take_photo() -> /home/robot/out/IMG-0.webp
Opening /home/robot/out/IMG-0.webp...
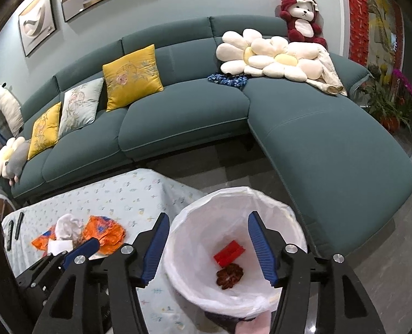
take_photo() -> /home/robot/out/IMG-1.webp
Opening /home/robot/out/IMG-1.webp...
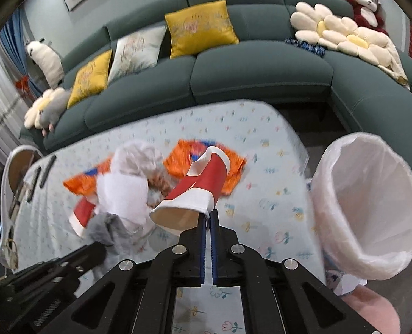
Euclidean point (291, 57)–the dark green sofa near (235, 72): 0.300 m
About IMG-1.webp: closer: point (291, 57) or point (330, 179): point (330, 179)
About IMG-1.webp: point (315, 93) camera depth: 0.644 m
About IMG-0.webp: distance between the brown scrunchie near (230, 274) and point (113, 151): 0.787 m
